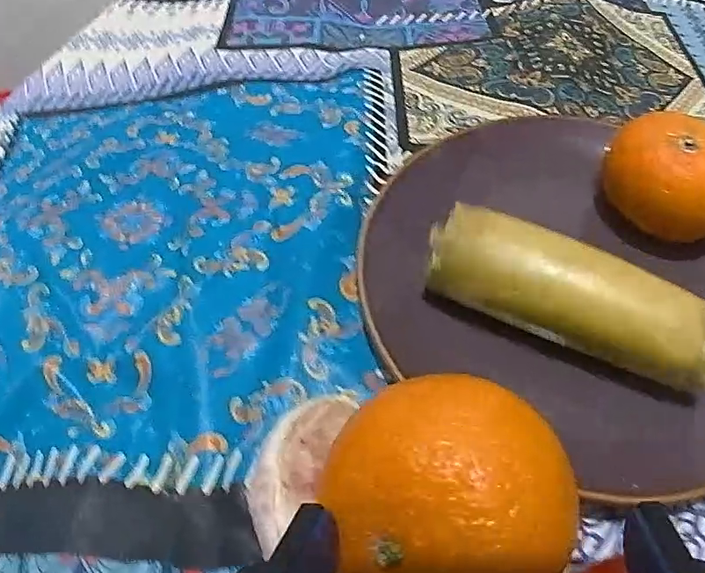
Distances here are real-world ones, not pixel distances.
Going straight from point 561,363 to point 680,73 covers 29.7 centimeters.
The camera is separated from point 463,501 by 9.7 centimeters.
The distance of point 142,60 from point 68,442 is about 28.1 centimeters.
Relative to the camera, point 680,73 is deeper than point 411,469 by 23.2 centimeters.
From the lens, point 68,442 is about 18.4 centimeters away.
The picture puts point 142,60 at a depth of 35.3 centimeters.
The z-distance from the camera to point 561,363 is 18.5 centimeters.
